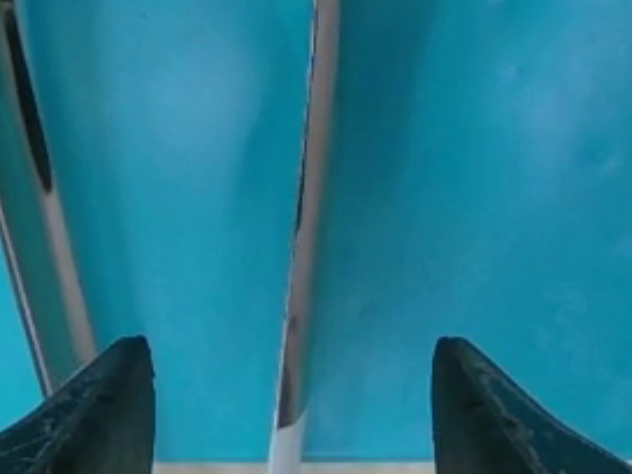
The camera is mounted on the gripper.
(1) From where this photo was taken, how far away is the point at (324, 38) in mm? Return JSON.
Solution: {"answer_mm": 177}
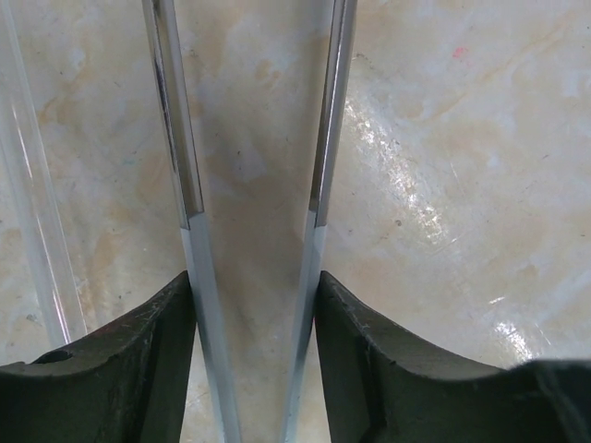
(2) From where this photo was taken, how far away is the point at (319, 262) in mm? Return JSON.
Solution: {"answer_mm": 152}
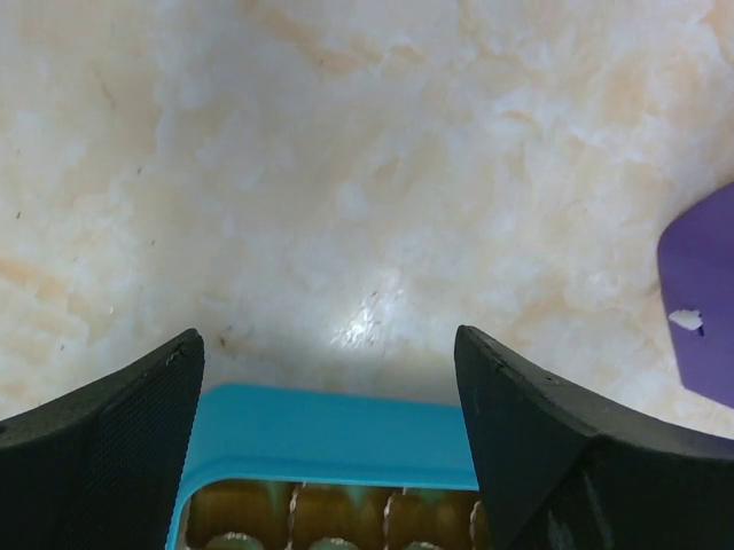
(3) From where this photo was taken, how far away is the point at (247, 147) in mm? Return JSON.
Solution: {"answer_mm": 197}
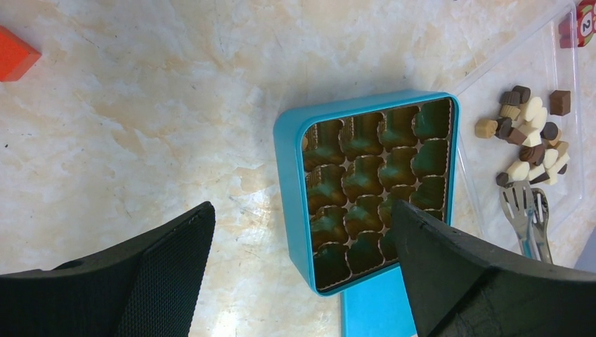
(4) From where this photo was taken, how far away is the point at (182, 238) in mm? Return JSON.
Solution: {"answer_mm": 109}
